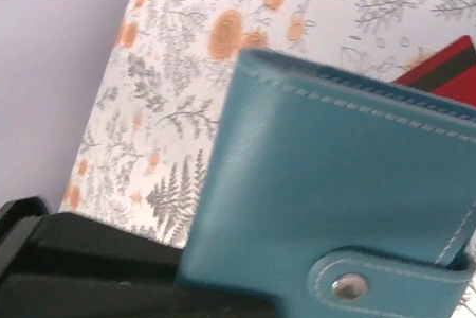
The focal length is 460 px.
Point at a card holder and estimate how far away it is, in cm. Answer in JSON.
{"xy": [358, 168], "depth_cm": 11.3}
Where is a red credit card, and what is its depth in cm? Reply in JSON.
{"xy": [449, 75], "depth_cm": 22.0}
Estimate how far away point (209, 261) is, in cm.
13.1
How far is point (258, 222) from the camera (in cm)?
12.3
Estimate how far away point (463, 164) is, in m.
0.112
